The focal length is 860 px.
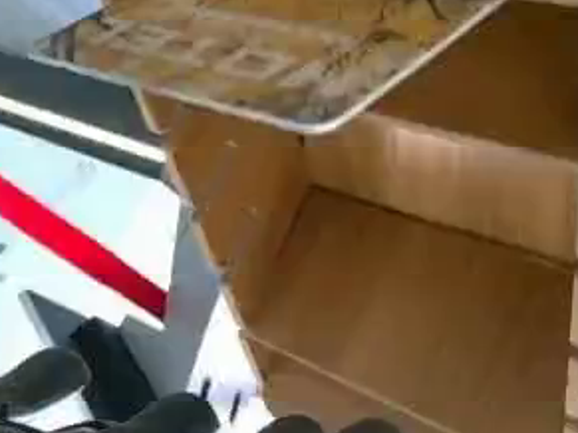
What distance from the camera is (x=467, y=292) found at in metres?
0.237

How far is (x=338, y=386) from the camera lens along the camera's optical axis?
0.259 metres

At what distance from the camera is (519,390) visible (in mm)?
223

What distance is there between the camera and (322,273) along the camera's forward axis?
254mm

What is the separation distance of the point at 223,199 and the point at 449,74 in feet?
0.302

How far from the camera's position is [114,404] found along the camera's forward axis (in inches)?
47.30

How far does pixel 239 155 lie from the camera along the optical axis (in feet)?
0.762

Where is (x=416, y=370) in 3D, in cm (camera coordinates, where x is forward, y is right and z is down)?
(23.4, 3.3, 4.1)

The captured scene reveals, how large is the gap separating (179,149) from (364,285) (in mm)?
70

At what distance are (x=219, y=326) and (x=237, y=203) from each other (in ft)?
3.490

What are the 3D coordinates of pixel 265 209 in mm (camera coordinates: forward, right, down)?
(248, -8, -2)

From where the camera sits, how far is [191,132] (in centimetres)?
21.4

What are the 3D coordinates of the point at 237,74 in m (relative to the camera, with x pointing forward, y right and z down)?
(0.111, -0.007, -0.018)

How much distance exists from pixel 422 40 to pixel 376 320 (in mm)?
138

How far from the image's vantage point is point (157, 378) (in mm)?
1251

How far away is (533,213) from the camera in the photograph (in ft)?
0.737
